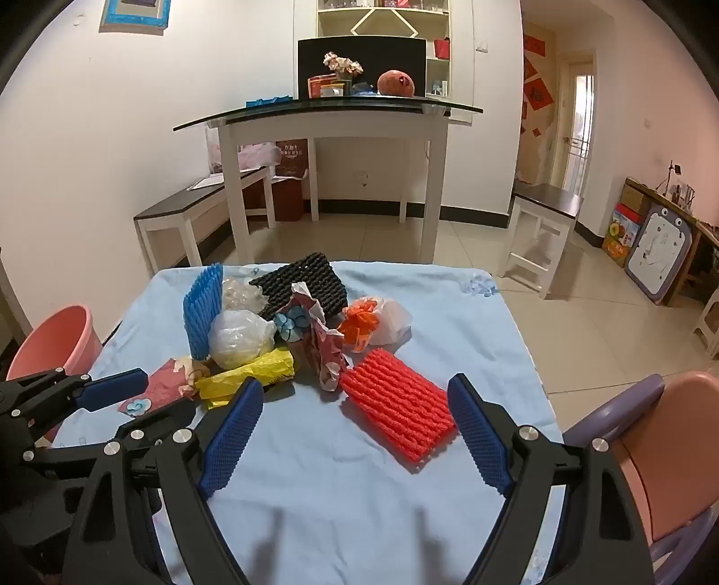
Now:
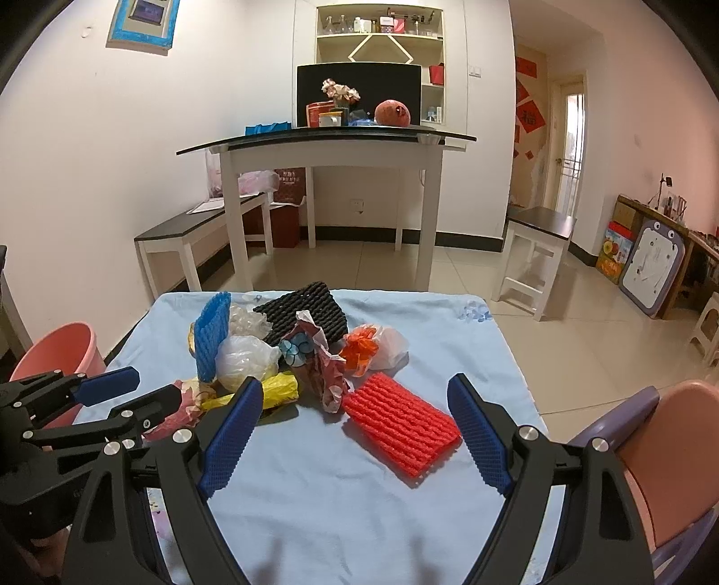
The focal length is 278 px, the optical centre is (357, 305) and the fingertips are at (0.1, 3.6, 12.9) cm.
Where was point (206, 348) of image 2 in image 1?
[196, 323]
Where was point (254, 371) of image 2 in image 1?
[248, 347]
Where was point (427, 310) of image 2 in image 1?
[431, 283]
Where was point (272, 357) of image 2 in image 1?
[268, 331]
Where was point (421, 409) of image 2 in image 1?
[424, 389]
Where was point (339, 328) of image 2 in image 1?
[338, 301]
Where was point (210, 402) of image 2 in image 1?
[204, 380]
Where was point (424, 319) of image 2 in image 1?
[428, 291]
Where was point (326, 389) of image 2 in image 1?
[323, 366]
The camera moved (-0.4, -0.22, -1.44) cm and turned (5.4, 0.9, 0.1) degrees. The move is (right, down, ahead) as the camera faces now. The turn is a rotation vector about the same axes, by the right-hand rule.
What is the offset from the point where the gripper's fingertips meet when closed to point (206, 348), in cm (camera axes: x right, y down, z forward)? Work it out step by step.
In image 1: (196, 323)
Lens distortion: large, but it has little effect on this depth
Corrected for the turn = (196, 323) rotated by (-5.4, -0.9, -0.1) degrees = (188, 350)
Shift in x = 188 - 206 = -18 px
Pixels from centre = 188 - 357 = -169 px
Depth = (focal length * move right - pixels from centre * move ahead) / shift = (278 * (-0.4) - (-169) * (-1.44)) / (-18) = (-111.2 - 243.36) / (-18) = -354.56 / (-18) = 19.7 cm
Right of the camera ~ -12.2 cm
Down from the camera ~ 3.5 cm
Offset = (right, down, depth) - fingertips = (-12.2, 3.5, 19.7) - (0.1, 3.6, 12.9) = (-12.3, -0.1, 6.8) cm
Would the fingertips close on that exact spot? no
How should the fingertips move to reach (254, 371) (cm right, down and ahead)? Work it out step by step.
In image 1: (248, 347)
Lens distortion: too large to triangulate
Estimated depth ~ 23.4 cm
Right of the camera ~ -9.4 cm
Down from the camera ~ 6.0 cm
Offset = (right, down, depth) - fingertips = (-9.4, 6.0, 23.4) - (0.1, 3.6, 12.9) = (-9.5, 2.4, 10.5) cm
Would the fingertips close on that exact spot? no
